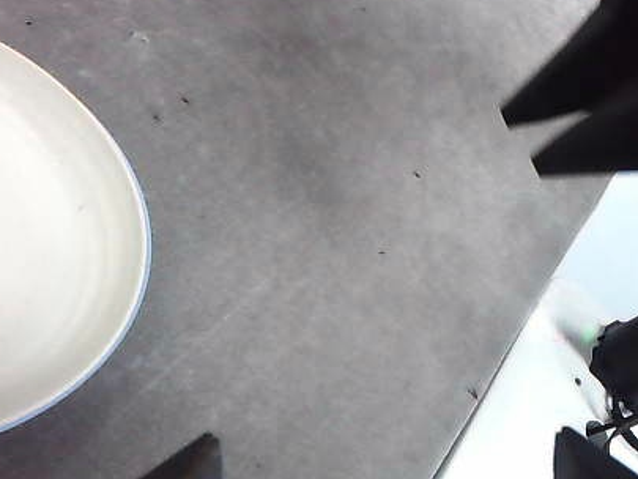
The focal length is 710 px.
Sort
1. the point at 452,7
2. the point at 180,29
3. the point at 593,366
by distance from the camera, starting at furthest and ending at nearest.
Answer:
the point at 452,7, the point at 593,366, the point at 180,29

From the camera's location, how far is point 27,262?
0.336 meters

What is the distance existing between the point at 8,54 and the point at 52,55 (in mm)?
43

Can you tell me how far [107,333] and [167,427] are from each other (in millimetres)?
58

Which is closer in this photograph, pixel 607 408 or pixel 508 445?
pixel 508 445

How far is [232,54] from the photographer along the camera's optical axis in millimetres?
464

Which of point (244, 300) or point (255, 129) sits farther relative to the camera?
point (255, 129)

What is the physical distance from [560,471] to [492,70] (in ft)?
1.780

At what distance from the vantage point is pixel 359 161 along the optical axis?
1.571 ft

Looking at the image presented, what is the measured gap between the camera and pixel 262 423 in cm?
35.8

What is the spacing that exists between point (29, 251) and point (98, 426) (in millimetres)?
85

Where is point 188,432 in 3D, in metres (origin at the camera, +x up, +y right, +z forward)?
(-0.091, -0.061, 0.339)

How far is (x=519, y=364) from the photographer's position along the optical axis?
0.460m

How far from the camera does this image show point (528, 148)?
58.5 cm

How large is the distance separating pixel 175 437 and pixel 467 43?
16.63 inches

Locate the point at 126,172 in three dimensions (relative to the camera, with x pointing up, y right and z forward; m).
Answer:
(0.031, -0.089, 0.347)

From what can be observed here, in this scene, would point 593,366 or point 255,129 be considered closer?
point 255,129

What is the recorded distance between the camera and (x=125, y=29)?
1.410ft

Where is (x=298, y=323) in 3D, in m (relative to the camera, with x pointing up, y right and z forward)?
(-0.047, -0.011, 0.396)

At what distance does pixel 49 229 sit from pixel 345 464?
0.184 meters

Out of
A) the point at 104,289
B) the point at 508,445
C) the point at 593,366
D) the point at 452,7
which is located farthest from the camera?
the point at 452,7

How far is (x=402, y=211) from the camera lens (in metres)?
0.477

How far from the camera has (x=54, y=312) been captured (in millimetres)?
329
